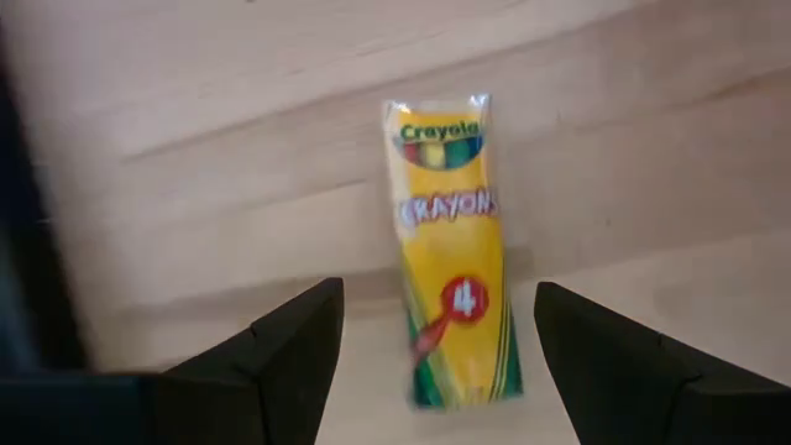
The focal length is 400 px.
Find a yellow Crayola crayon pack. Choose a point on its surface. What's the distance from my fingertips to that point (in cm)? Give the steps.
Where the fingertips would meet: pixel (436, 296), depth ≈ 11.0 cm
Yellow Crayola crayon pack: pixel (451, 247), depth ≈ 12.3 cm
Ahead = object depth - fingertip depth = 12.3 - 11.0 = 1.3 cm
Right of the fingertips ≈ 0.6 cm
Down from the fingertips ≈ -1.2 cm
Distance = sqrt(ahead^2 + right^2 + down^2) = sqrt(1.3^2 + 0.6^2 + (-1.2)^2) = 1.9 cm
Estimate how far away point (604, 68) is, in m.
0.13
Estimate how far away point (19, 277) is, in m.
0.13
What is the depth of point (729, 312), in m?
0.14
